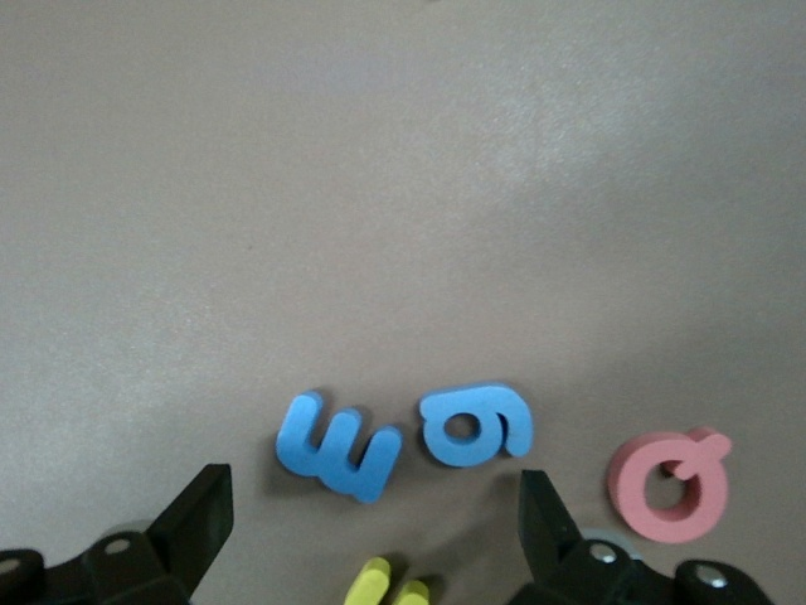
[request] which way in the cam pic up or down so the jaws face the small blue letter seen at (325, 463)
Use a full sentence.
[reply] The gripper, to aim squarely at the small blue letter seen at (325, 463), must move in the image up.
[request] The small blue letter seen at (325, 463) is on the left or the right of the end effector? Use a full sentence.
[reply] Aligning the TCP with the small blue letter seen at (325, 463) requires a shift to the left.
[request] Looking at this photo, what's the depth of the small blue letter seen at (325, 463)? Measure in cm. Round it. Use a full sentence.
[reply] The small blue letter seen at (325, 463) is at a depth of 15 centimeters.
